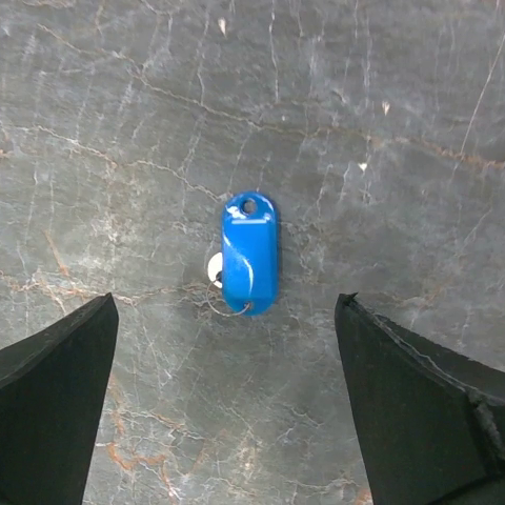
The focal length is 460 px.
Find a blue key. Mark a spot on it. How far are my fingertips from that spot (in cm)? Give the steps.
Where the fingertips would meet: at (225, 305), depth ~ 15.0 cm
Blue key: at (250, 253), depth ~ 17.6 cm
Forward = object depth - fingertip depth = 17.6 - 15.0 = 2.6 cm
Right of the fingertips ~ 1.0 cm
Down from the fingertips ~ -1.7 cm
Total distance = sqrt(forward**2 + right**2 + down**2) = sqrt(2.6**2 + 1.0**2 + (-1.7)**2) = 3.3 cm
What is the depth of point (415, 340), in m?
0.10
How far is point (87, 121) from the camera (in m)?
0.19
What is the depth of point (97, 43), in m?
0.19
